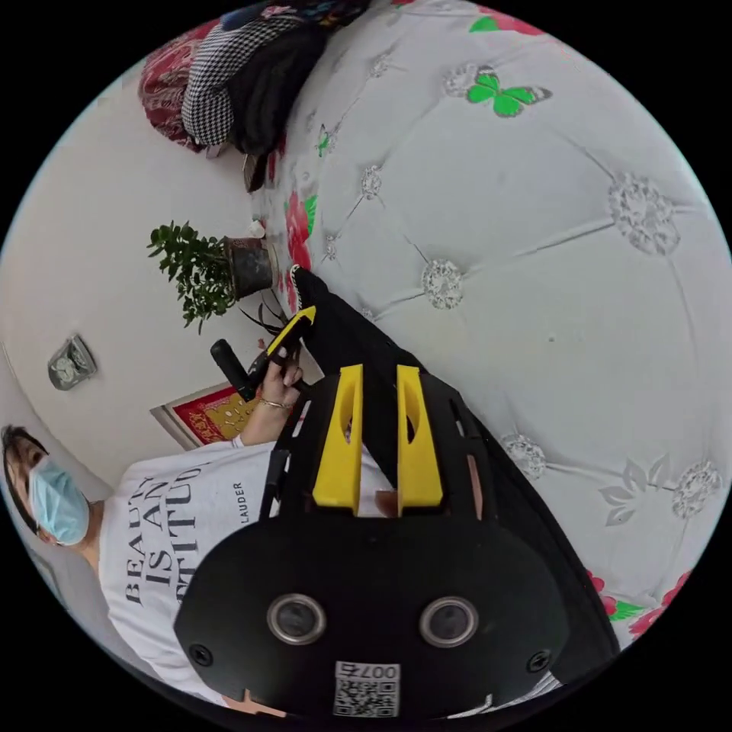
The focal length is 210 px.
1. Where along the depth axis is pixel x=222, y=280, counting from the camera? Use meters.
Around 0.877 m.
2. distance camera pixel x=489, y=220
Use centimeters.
Its depth is about 12.1 cm.
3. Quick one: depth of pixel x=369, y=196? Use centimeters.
That's 22.4 cm.
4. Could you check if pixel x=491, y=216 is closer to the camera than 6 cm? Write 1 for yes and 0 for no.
0
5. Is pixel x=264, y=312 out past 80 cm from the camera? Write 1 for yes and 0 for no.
1
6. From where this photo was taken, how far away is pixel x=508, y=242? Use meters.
Pixel x=508, y=242 sits about 0.116 m away.
